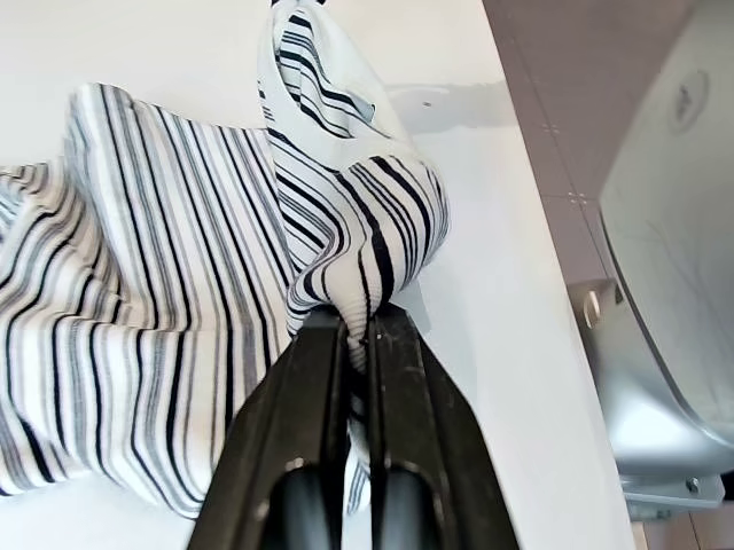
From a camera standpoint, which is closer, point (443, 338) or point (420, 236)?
point (420, 236)

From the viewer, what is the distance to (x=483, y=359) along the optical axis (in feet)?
0.654

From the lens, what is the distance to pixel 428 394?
2.37 inches

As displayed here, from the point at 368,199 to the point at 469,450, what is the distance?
72 millimetres

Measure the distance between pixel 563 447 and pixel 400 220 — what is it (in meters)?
0.155

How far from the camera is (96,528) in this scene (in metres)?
0.134

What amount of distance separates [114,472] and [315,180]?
0.134 meters

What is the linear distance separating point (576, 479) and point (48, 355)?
238 millimetres

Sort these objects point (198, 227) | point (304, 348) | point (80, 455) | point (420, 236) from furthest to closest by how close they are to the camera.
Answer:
point (198, 227) > point (80, 455) > point (420, 236) > point (304, 348)

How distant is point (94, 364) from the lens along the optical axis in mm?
134

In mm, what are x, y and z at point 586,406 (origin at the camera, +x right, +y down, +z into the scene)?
(118, 62, 190)

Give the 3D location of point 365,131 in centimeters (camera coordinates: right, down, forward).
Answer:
(-0.2, -6.0, 12.7)

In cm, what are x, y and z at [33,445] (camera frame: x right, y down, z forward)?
(-13.4, 6.1, 13.6)

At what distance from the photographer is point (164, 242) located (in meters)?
0.192

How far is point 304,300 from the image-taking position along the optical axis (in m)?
0.088

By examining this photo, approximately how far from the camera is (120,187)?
200 mm

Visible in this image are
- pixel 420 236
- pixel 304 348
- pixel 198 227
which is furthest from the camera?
pixel 198 227

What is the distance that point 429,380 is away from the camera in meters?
0.062

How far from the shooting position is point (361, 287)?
80mm

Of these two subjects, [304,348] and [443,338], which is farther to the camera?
[443,338]

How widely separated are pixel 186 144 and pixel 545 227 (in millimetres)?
264

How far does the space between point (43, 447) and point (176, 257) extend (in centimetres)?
9.9
